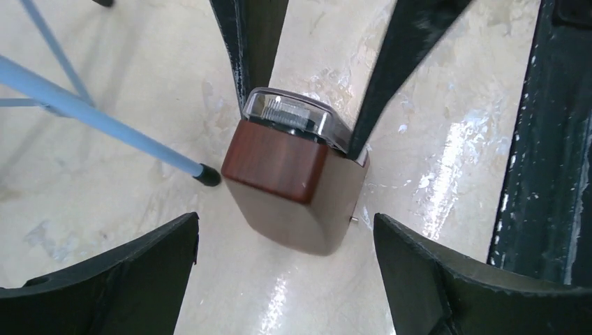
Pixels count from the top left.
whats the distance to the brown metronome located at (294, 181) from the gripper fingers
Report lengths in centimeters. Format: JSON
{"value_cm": 4.2}
